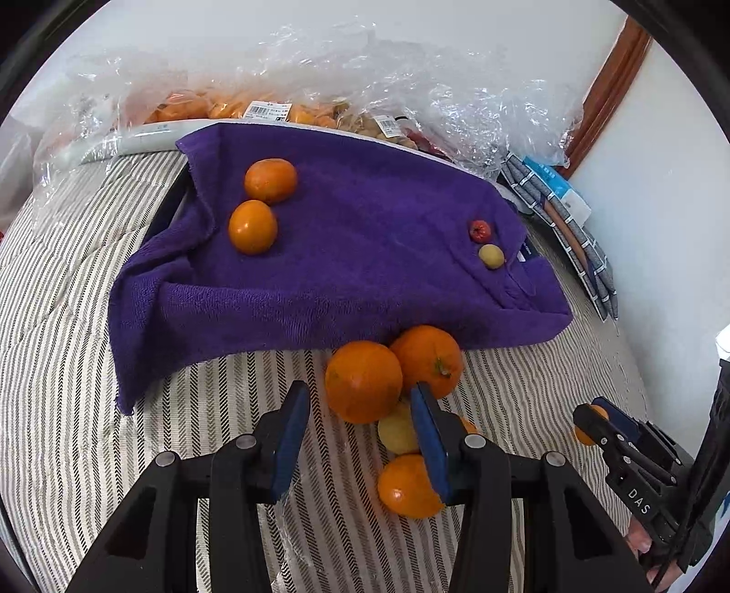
> Which is farther from the spot the photo was taken from, the point at (130, 219) or the point at (358, 155)? Answer in a sentence.
Of the point at (130, 219) and the point at (358, 155), the one sitting further away is the point at (358, 155).
> Depth to the point at (368, 351), please. Answer in a sentence.
The point at (368, 351) appears at a camera distance of 12.5 cm.
> What's the extra depth of the point at (549, 285) beyond the point at (147, 423)? Answer in a sentence.
From the viewpoint, the point at (549, 285) is farther than the point at (147, 423) by approximately 12.7 cm.
> What distance separates the point at (414, 437) from the camera? Answer in a sentence.
The point at (414, 437) appears at a camera distance of 12.4 cm.
> How far does the camera sit from the point at (346, 96)? Answer in a sentence.
The depth of the point at (346, 96) is 29.4 cm.
> In three-dimensional space, how far apart are the point at (549, 285) and the point at (368, 351)? Answer in a sentence.
The direct distance between the point at (549, 285) and the point at (368, 351) works out to 21.4 cm.
